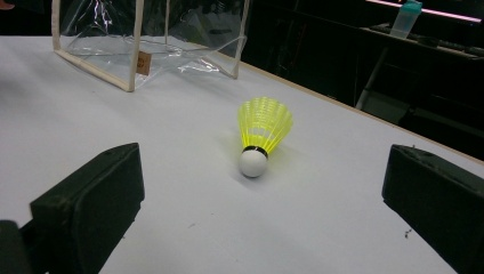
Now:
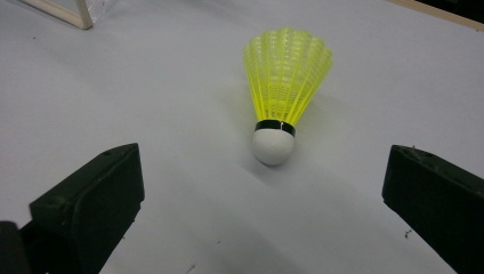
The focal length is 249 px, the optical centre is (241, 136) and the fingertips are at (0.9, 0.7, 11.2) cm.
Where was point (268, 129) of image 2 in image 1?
[251, 151]
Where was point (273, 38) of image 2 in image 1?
[256, 101]
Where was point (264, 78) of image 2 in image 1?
[249, 123]
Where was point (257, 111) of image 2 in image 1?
[243, 141]
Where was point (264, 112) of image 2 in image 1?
[248, 141]
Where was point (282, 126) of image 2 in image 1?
[260, 150]
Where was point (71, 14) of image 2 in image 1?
[122, 82]
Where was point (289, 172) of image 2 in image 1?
[264, 184]
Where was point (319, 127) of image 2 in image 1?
[284, 163]
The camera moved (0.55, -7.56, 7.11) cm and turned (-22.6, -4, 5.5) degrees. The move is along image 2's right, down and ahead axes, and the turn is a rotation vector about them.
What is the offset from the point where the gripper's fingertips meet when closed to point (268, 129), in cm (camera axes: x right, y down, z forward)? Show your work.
In image 1: (251, 151)
Lens distortion: small
Corrected for the turn = (251, 151) rotated by (22.6, 4, -5.5) degrees = (266, 47)
Disparity in y = 47 - 129 = -82 px
Pixels from centre = 47 - 136 = -89 px
Depth = (focal length * move down - pixels from centre * move ahead) / disparity = (249 * (-7.56) - (-89) * 7.11) / (-82) = (-1882.44 - (-632.79)) / (-82) = -1249.65 / (-82) = 15.2 cm
Right of the camera = (x - centre x) * depth / focal length = (268 - 241) * 15.2 / 249 = 1.6 cm
Down from the camera = (y - centre y) * depth / focal length = (129 - 136) * 15.2 / 249 = -0.4 cm
Offset = (right, down, depth) - fingertips = (1.6, -0.4, 15.2) - (0.9, 0.7, 11.2) = (0.7, -1.1, 4.0) cm
Between the fingers? no
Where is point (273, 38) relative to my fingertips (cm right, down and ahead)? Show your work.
In image 1: (256, 101)
Lens distortion: small
Corrected for the turn = (256, 101) rotated by (22.6, 4, -5.5) degrees = (268, -14)
Disparity in y = -14 - 38 = -52 px
Pixels from centre = -14 - 136 = -150 px
Depth = (focal length * move down - pixels from centre * move ahead) / disparity = (249 * (-7.56) - (-150) * 7.11) / (-52) = (-1882.44 - (-1066.5)) / (-52) = -815.94 / (-52) = 15.7 cm
Right of the camera = (x - centre x) * depth / focal length = (273 - 241) * 15.7 / 249 = 2.0 cm
Down from the camera = (y - centre y) * depth / focal length = (38 - 136) * 15.7 / 249 = -6.2 cm
Offset = (right, down, depth) - fingertips = (2.0, -6.2, 15.7) - (0.9, 0.7, 11.2) = (1.1, -6.9, 4.5) cm
Between the fingers? no
